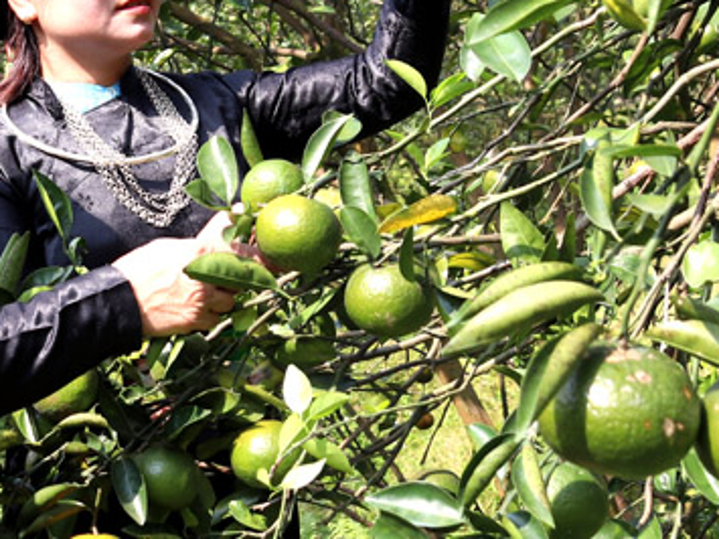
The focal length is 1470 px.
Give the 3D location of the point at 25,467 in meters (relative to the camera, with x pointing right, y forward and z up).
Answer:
(-0.40, 1.73, -0.23)

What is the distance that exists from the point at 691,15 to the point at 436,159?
25cm

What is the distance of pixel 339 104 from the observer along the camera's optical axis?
220cm

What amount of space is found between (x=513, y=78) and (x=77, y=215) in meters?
1.02

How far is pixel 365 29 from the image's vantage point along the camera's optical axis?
14.0 ft

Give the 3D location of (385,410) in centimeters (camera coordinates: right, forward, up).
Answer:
(2, 130, -12)

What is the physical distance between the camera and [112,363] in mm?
1717

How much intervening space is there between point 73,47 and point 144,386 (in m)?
0.60

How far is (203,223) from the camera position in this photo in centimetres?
209

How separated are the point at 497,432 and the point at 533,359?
0.36ft

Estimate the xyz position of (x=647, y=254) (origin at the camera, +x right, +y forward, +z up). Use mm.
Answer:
(165, 874, 10)

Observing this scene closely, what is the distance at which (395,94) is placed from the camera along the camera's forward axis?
7.04 feet

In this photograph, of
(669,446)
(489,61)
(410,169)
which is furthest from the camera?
(410,169)

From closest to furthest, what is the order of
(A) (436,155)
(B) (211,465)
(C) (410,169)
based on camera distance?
(A) (436,155)
(B) (211,465)
(C) (410,169)

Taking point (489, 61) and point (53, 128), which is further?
point (53, 128)

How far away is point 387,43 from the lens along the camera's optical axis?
6.98ft

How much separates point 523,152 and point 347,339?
309 millimetres

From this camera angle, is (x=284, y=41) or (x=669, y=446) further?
(x=284, y=41)

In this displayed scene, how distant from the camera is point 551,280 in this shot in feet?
3.02

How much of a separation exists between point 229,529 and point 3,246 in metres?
0.53

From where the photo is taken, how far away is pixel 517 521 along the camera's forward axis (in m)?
1.05

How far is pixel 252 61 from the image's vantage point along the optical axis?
3613 millimetres
